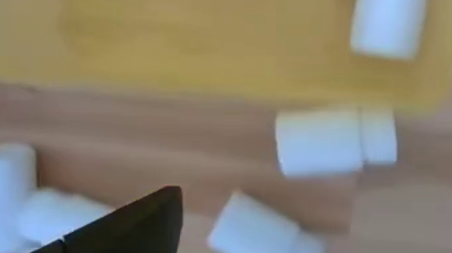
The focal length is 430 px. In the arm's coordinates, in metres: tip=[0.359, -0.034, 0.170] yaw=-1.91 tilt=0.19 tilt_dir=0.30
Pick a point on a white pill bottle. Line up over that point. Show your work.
White pill bottle: at (388, 17)
Going straight down, the gripper lands at: (336, 104)
Offset right in the picture ≈ 0.028 m
Offset up in the picture ≈ 0.050 m
Picture right, in the arm's axes = (cos(yaw), sin(yaw)) = (cos(-1.91), sin(-1.91)) = (-0.333, -0.943)
Picture up, in the arm's axes = (-sin(yaw), cos(yaw)) = (0.943, -0.333)
Move = offset right × picture right + offset up × picture up = 0.028 × (-0.333, -0.943) + 0.050 × (0.943, -0.333) = (0.038, -0.043) m
New position = tip + move = (0.359, -0.034) + (0.038, -0.043) = (0.397, -0.077) m
Distance to move = √(0.038² + (-0.043)²) = 0.057 m
Lined up already (within 0.02 m)? 0.057 ≥ 0.02, so no
